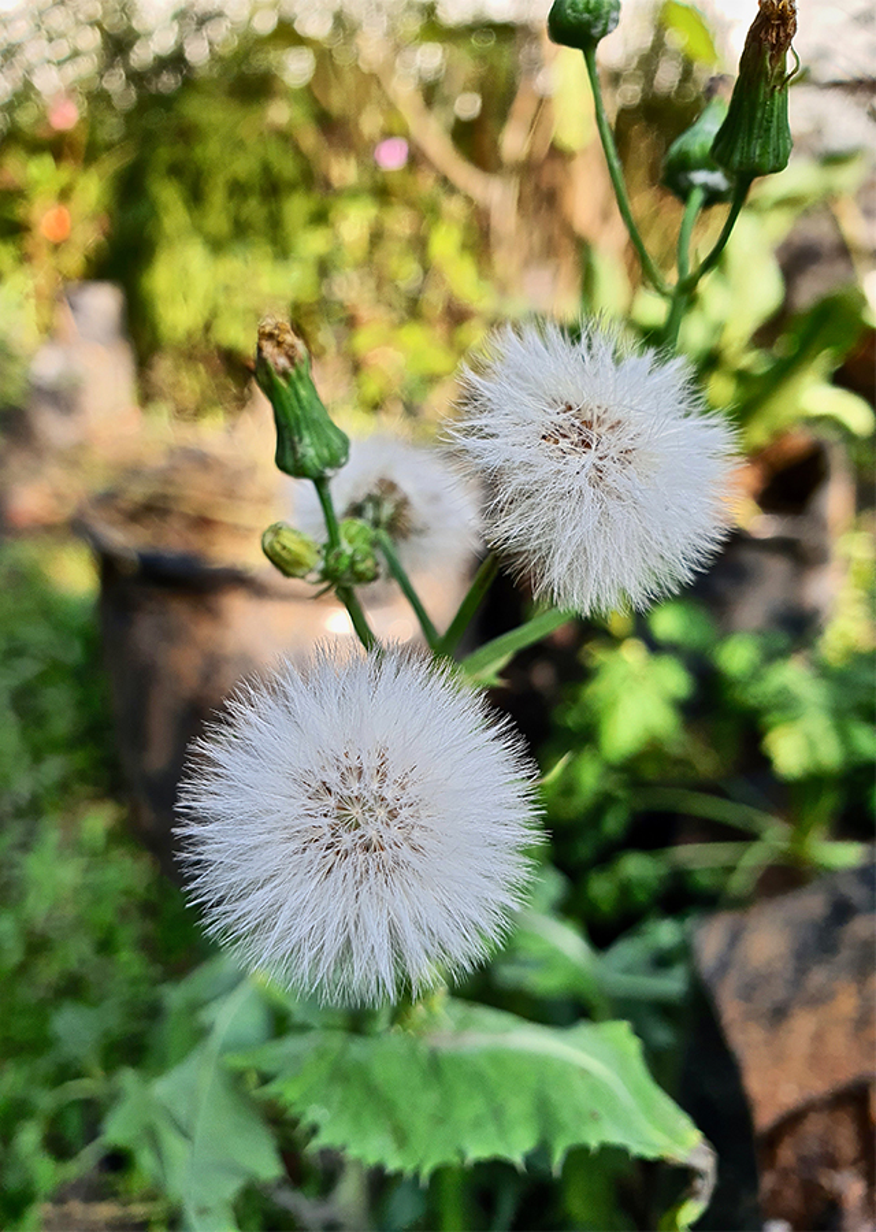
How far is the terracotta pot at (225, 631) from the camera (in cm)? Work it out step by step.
Edge pixels: (110, 488), (175, 878)
Real size ~ 9.6 cm
Size in pixels = sqrt((175 - 110)**2 + (878 - 488)**2) = 395 px
Focal length ~ 740 px
Depth = focal length * real size / size in pixels = 740 * 9.6 / 395 = 18.0 cm
